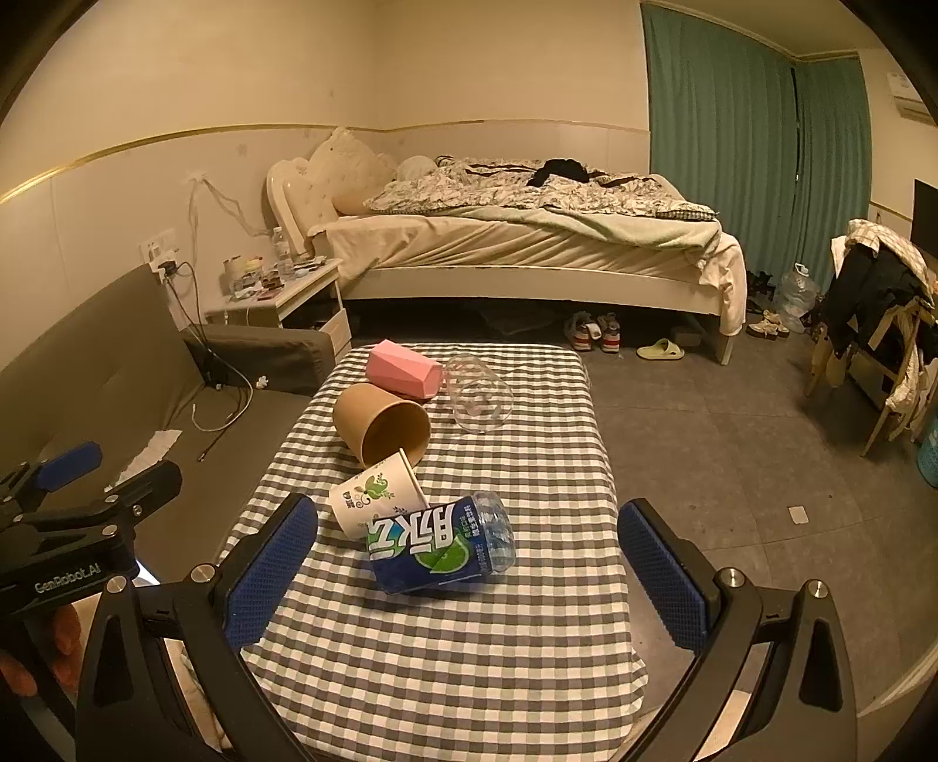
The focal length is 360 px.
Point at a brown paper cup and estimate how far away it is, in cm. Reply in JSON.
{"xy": [359, 424], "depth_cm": 34.6}
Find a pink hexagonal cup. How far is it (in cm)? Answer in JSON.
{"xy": [396, 368], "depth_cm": 47.3}
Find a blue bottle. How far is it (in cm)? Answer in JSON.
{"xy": [457, 541], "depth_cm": 25.4}
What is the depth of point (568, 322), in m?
1.630
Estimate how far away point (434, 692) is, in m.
0.200
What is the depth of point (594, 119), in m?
2.026
